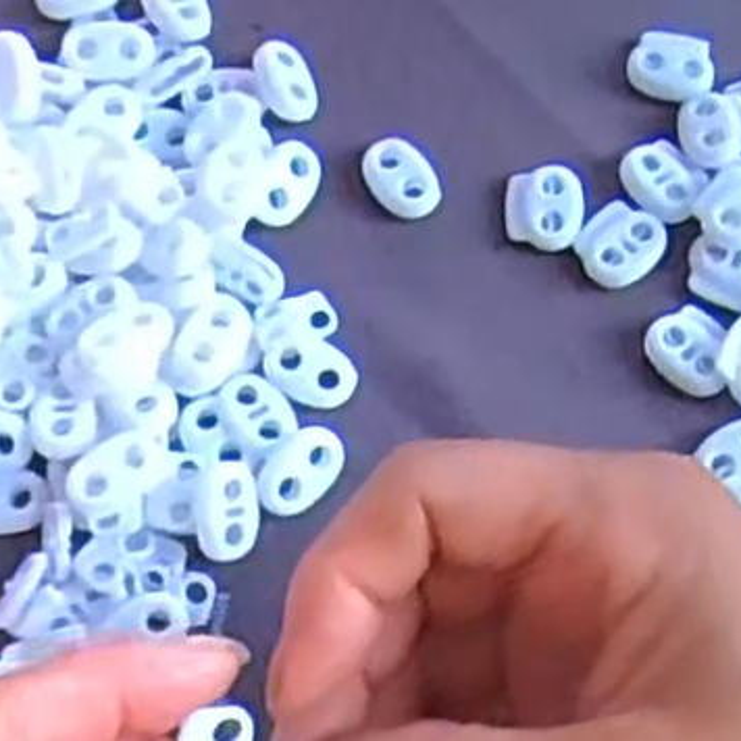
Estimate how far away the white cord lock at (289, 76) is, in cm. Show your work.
Endpoints: (271, 39), (300, 123)
Actual size ≈ 2.3 cm
Apparent size = √((300 - 271)² + (123 - 39)²) = 89 px
Focal length ≈ 1390 px
Distance = focal length × actual size / apparent size = 1390 × 2.3 / 89 = 35.9 cm
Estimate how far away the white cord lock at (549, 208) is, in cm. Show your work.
Endpoints: (548, 164), (548, 252)
Actual size ≈ 2.2 cm
Apparent size = 252 - 164 = 88 px
Distance = focal length × actual size / apparent size = 1390 × 2.2 / 88 = 34.8 cm
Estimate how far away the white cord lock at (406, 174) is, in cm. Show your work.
Endpoints: (378, 140), (424, 217)
Actual size ≈ 2.3 cm
Apparent size = √((424 - 378)² + (217 - 140)²) = 90 px
Distance = focal length × actual size / apparent size = 1390 × 2.3 / 90 = 35.5 cm
